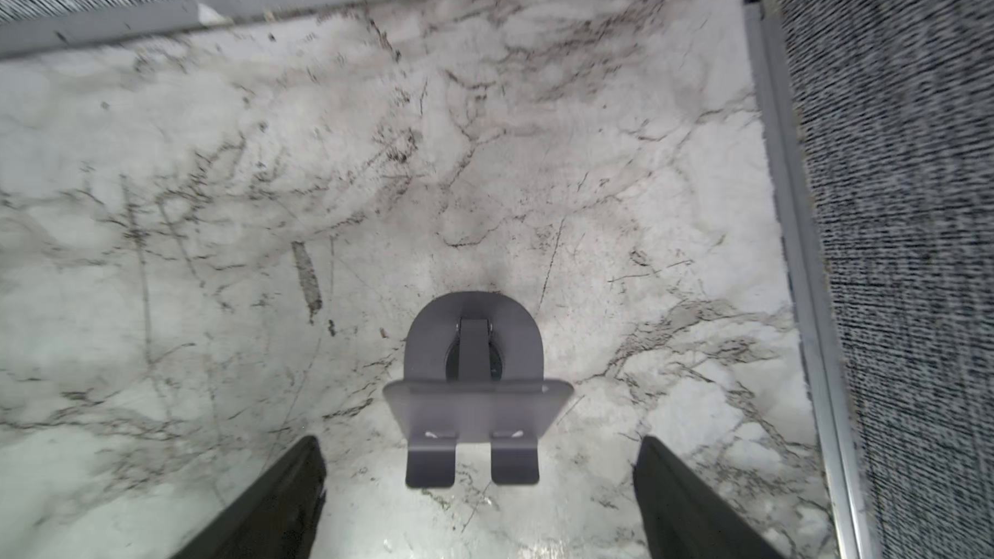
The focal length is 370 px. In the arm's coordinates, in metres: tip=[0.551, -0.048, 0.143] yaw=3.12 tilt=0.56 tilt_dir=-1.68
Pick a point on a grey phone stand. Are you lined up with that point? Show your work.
Grey phone stand: at (473, 391)
Going straight down, the gripper lands at: (482, 420)
Gap right in the image ≈ -0.003 m
Gap up in the image ≈ 0.014 m
Image right, in the arm's axes = (cos(yaw), sin(yaw)) = (cos(3.12), sin(3.12)) = (-1.000, 0.022)
Image up, in the arm's axes = (-sin(yaw), cos(yaw)) = (-0.022, -1.000)
Move = gap right * image right + gap up * image up = -0.003 * (-1.000, 0.022) + 0.014 * (-0.022, -1.000) = (0.003, -0.014) m
Goal = tip + move = (0.551, -0.048) + (0.003, -0.014) = (0.554, -0.062) m
Distance to move = sqrt(0.003^2 + (-0.014)^2) = 0.014 m
Lined up (within 0.02 m)? 0.014 < 0.02, so yes
